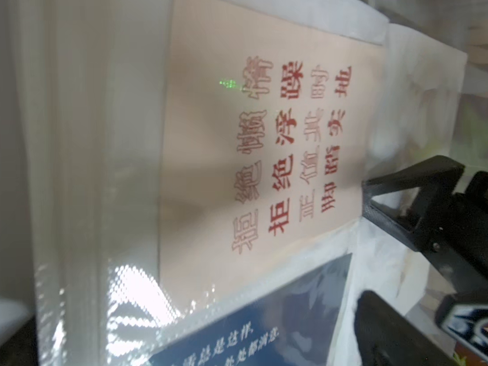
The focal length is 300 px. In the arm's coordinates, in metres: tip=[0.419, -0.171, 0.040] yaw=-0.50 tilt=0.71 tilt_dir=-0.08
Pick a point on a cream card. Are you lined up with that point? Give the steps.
Cream card: pixel (272, 84)
Spot straight below the gripper: (171, 271)
Gap right in the picture ≈ 0.047 m
Gap up in the picture ≈ 0.066 m
Picture right, in the arm's axes = (cos(yaw), sin(yaw)) = (cos(-0.50), sin(-0.50)) = (0.878, -0.479)
Picture up, in the arm's axes = (-sin(yaw), cos(yaw)) = (0.479, 0.878)
Move = gap right × picture right + gap up × picture up = 0.047 × (0.878, -0.479) + 0.066 × (0.479, 0.878) = (0.073, 0.035) m
Goal = tip + move = (0.419, -0.171) + (0.073, 0.035) = (0.492, -0.136) m
Distance to move = √(0.073² + 0.035²) = 0.081 m
Lined up (within 0.02 m)? 0.081 ≥ 0.02, so no
